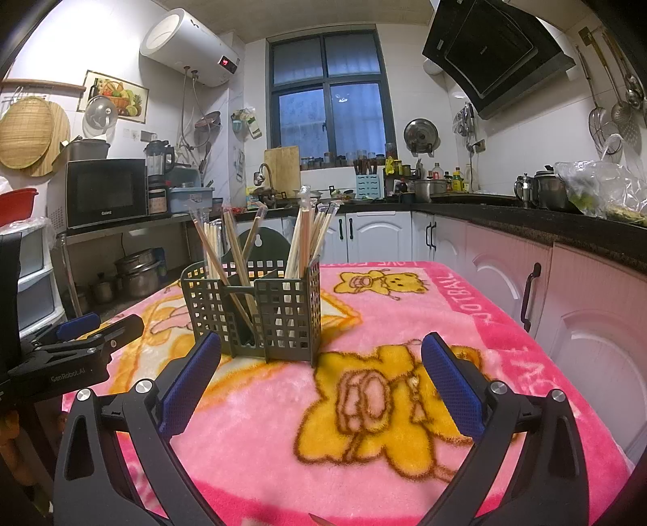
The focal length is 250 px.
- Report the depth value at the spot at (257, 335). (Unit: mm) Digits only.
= 289
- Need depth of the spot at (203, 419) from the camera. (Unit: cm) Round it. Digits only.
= 19
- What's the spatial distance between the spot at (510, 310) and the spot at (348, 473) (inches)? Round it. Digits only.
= 18
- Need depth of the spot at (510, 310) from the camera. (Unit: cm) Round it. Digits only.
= 40
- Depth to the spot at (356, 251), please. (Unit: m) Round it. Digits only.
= 1.54
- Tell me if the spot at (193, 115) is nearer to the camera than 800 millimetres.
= Nope.
